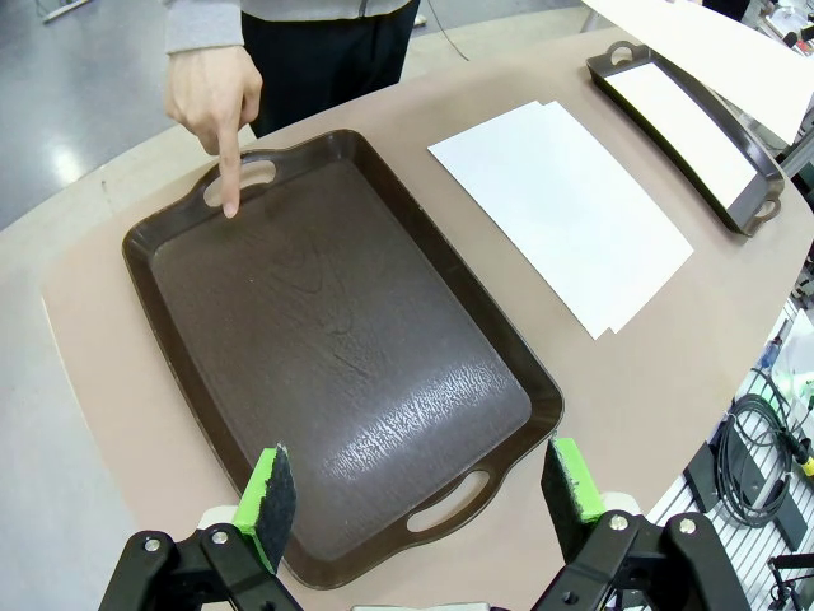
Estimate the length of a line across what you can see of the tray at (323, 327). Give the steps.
Real size ≈ 28.9 cm
Opposite edges: (206, 434), (464, 262)
Size in the image = √((464 - 206)² + (434 - 262)²) = 310 px
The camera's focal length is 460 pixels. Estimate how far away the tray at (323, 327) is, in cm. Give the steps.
Depth = focal length × real size / size in the image = 460 × 28.9 / 310 = 42.9 cm
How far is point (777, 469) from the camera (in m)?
0.60
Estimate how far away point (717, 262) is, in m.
0.55
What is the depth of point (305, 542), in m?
0.35
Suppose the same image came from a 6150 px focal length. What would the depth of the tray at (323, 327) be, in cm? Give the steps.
Depth = focal length × real size / size in the image = 6150 × 28.9 / 310 = 573.3 cm
